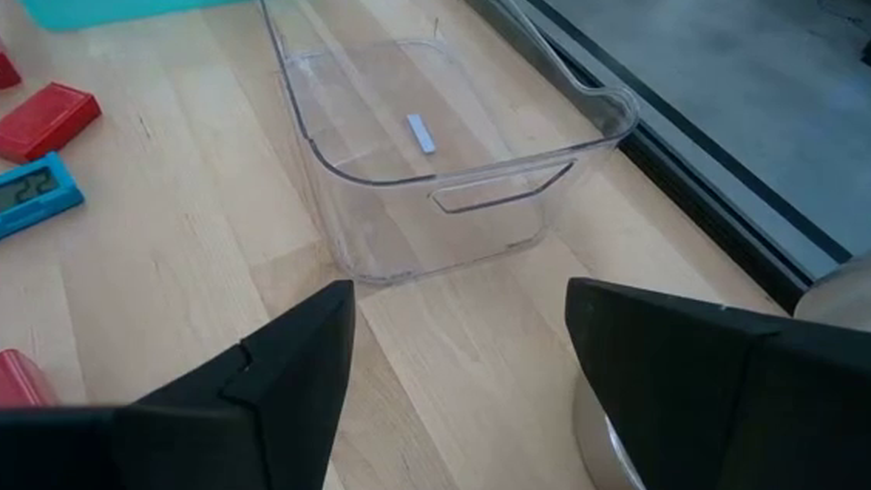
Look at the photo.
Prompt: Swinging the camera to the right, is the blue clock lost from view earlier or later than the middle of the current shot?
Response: Earlier

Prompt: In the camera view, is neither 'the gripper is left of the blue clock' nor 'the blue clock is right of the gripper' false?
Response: No

